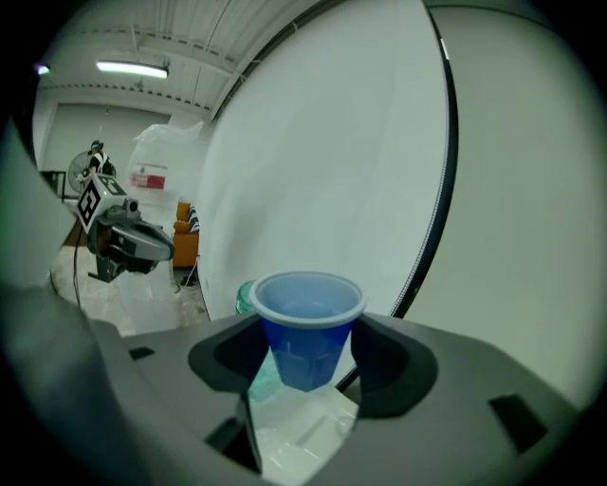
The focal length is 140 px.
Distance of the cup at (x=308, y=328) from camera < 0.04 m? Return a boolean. False
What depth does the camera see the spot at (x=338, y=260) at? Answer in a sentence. It's about 0.228 m away.
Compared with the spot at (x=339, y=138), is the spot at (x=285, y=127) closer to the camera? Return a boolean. False
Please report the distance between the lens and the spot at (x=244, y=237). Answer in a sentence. It's about 0.482 m away.
